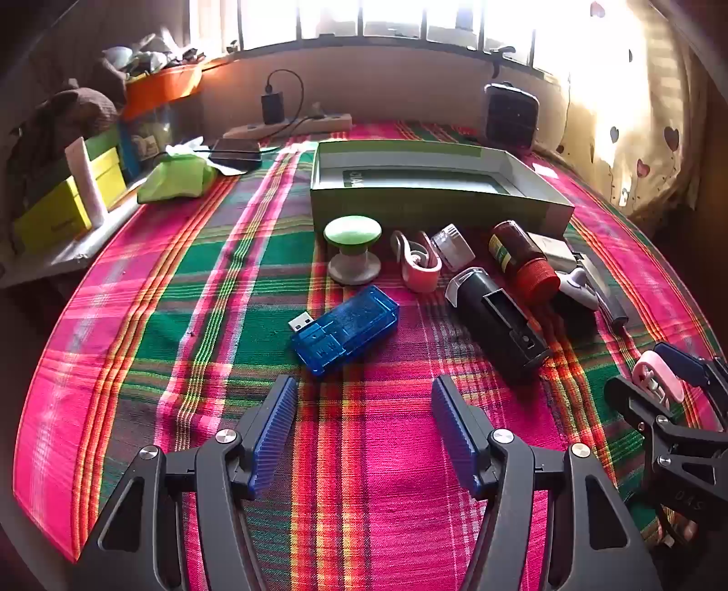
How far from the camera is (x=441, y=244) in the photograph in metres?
0.167

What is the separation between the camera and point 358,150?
28.8 centimetres

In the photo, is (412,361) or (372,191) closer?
(412,361)

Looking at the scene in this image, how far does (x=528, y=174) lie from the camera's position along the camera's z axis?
260 millimetres

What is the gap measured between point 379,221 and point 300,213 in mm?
76

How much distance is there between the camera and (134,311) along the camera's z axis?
15.7 cm

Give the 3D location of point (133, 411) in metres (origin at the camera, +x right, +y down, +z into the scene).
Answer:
(-0.126, 0.056, 0.108)

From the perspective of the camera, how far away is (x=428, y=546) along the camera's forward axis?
7.8 centimetres

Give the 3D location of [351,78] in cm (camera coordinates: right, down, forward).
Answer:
(-2.7, -52.0, 47.4)

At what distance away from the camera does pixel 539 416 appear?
0.369 feet

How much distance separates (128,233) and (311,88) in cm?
50.9

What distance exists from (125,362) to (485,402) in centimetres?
21.1

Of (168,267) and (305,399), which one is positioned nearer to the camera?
(305,399)

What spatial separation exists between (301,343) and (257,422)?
2.05 inches

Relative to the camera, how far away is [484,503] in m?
0.088

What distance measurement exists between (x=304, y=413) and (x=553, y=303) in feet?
0.565

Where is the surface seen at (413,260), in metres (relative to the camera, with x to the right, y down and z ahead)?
(0.030, -0.029, 0.164)

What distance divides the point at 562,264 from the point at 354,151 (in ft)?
0.818

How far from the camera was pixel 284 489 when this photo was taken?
0.309ft

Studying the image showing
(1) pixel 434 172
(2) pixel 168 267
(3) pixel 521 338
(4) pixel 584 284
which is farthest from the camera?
(1) pixel 434 172

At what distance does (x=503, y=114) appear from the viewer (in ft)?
1.211

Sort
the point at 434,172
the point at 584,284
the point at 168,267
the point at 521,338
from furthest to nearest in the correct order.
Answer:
the point at 434,172 > the point at 168,267 > the point at 584,284 > the point at 521,338

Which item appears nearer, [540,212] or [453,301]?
[453,301]
